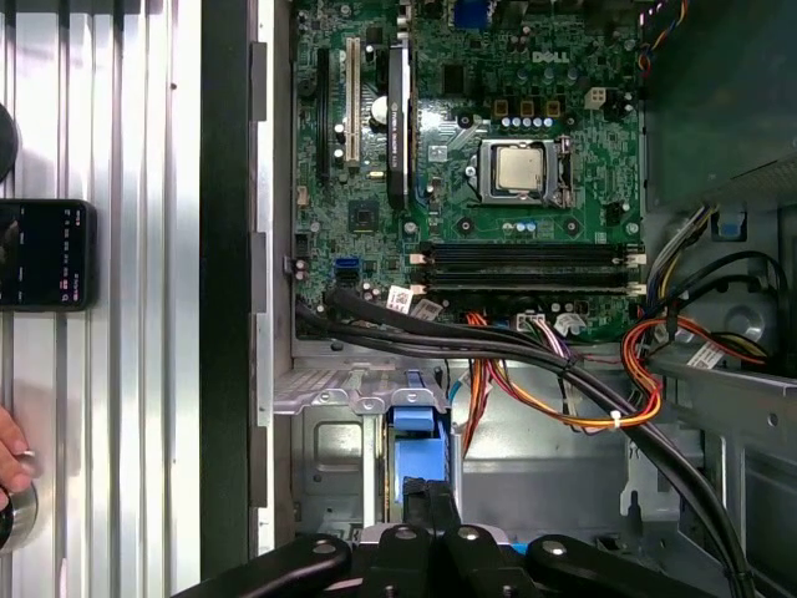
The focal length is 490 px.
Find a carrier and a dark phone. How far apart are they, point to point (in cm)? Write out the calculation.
Carrier: at (417, 417), depth ≈ 19.7 cm
Dark phone: at (49, 253), depth ≈ 34.5 cm
Offset across the image ≈ 26.8 cm
Depth offset = 34.5 - 19.7 = 14.8 cm
Total distance = sqrt(offset across the image^2 + depth offset^2) = sqrt(26.8^2 + 14.8^2) = 30.6 cm
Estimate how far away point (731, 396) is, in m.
0.254
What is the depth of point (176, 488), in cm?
35.9
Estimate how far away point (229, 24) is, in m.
0.188
